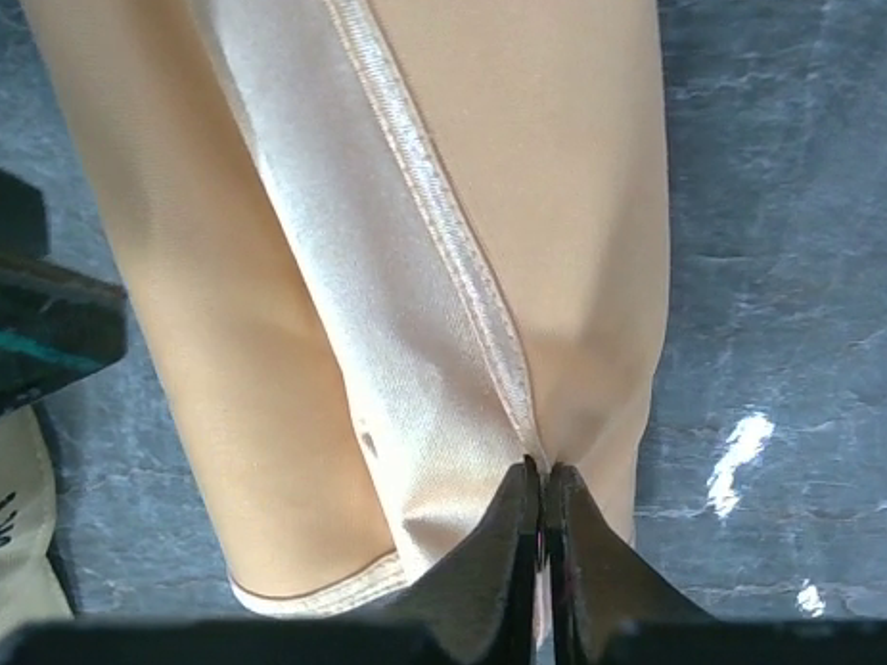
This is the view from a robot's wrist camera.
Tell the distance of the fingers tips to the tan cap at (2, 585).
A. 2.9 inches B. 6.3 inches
B.
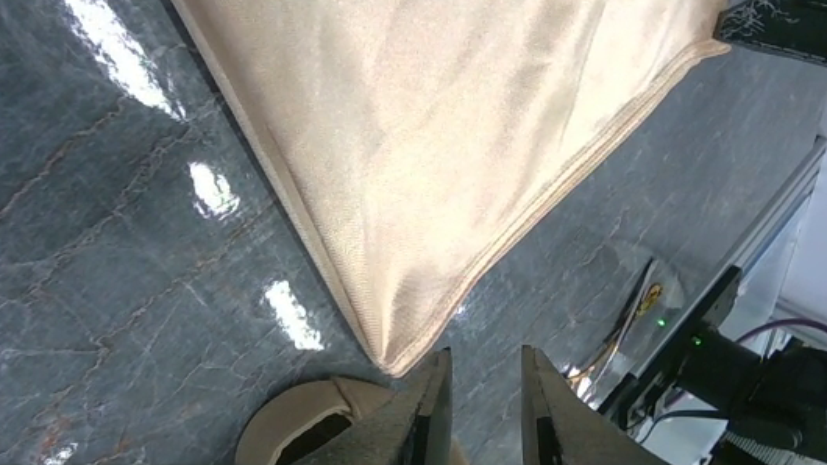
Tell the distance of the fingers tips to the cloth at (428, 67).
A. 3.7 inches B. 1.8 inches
A.
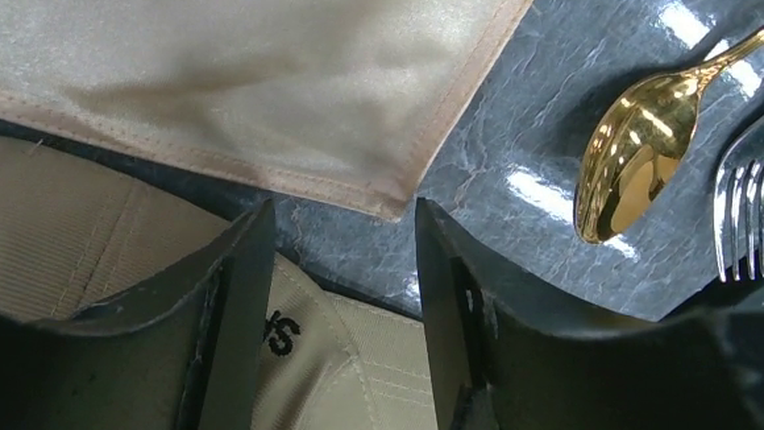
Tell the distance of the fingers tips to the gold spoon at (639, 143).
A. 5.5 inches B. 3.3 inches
B.
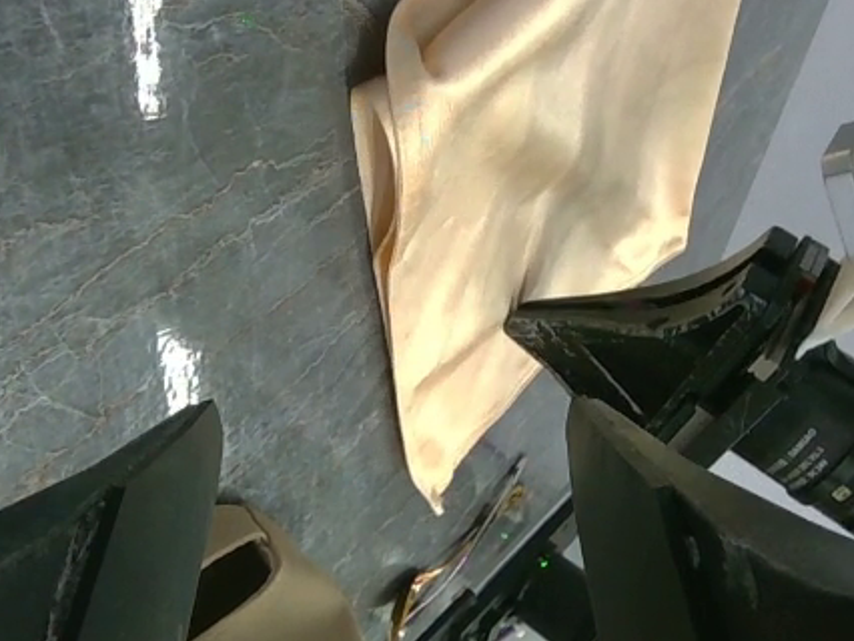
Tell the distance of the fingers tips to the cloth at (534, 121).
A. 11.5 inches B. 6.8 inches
B.
